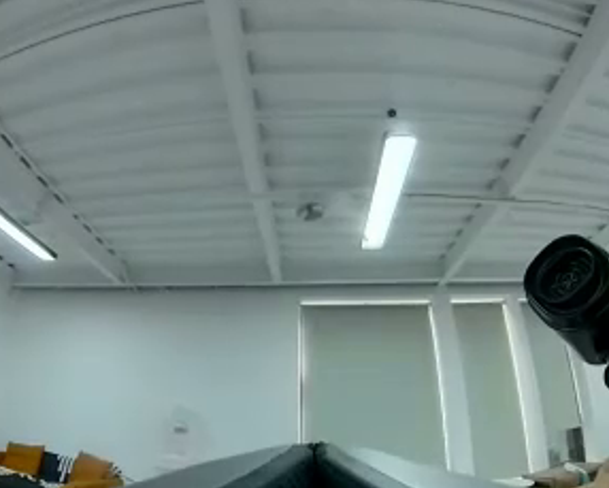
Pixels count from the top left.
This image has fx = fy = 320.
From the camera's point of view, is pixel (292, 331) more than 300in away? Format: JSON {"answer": false}
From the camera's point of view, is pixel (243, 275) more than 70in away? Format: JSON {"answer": true}
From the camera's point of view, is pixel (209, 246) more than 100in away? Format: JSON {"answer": true}
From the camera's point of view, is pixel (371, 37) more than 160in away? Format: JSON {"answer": false}
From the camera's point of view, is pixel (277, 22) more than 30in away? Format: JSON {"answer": true}
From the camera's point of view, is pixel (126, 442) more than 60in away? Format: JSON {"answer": true}
